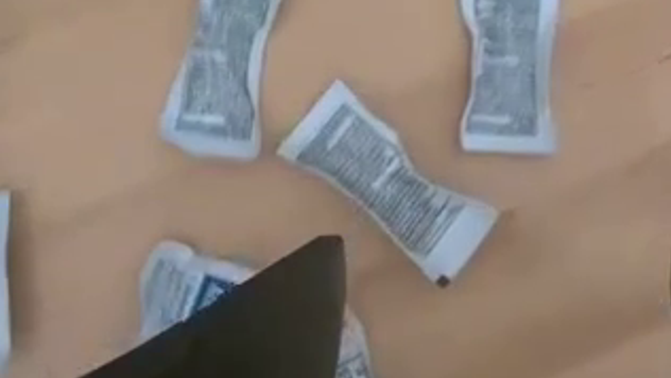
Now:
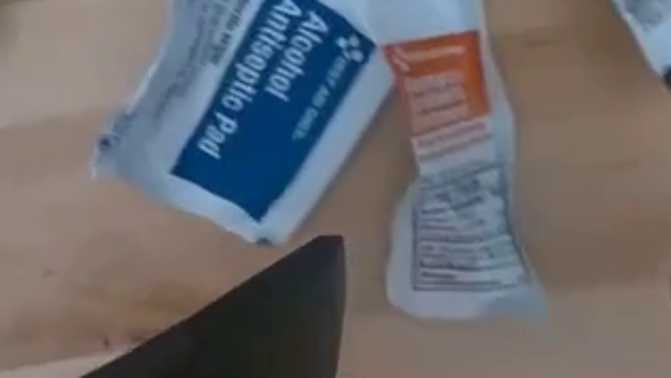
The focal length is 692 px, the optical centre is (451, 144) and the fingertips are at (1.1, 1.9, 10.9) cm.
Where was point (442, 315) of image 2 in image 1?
out of view
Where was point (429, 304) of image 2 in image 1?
out of view
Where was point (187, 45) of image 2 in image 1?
[156, 323]
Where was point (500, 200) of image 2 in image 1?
[363, 377]
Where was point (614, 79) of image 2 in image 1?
[414, 289]
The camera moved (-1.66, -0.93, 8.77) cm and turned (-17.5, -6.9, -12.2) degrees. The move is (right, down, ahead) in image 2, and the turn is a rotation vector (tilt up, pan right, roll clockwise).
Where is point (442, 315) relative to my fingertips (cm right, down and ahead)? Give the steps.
In image 1: out of view, so can't triangulate
Depth by eye ≈ 13.3 cm
Right of the camera = (x - centre x) * depth / focal length = (442 - 451) * 13.3 / 692 = -0.2 cm
Down from the camera = (y - centre y) * depth / focal length = (315 - 144) * 13.3 / 692 = 3.3 cm
Offset = (right, down, depth) - fingertips = (-0.2, 3.3, 13.3) - (1.1, 1.9, 10.9) = (-1.3, 1.4, 2.4) cm
If I closed now, would that point be between the fingertips? no
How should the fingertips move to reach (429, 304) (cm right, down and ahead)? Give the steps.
In image 1: out of view, so can't triangulate
Depth by eye ≈ 13.2 cm
Right of the camera = (x - centre x) * depth / focal length = (429 - 451) * 13.2 / 692 = -0.4 cm
Down from the camera = (y - centre y) * depth / focal length = (304 - 144) * 13.2 / 692 = 3.1 cm
Offset = (right, down, depth) - fingertips = (-0.4, 3.1, 13.2) - (1.1, 1.9, 10.9) = (-1.5, 1.2, 2.3) cm
If I closed now, would that point be between the fingertips? no
